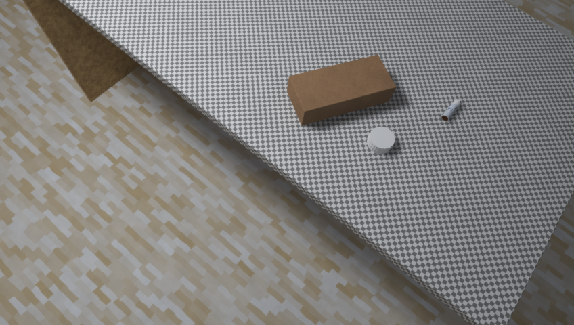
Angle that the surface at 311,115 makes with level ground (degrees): 90
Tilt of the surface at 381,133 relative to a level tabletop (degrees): 0
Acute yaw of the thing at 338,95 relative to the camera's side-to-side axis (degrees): 20
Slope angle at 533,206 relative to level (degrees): 0
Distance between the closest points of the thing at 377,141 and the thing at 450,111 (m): 0.148
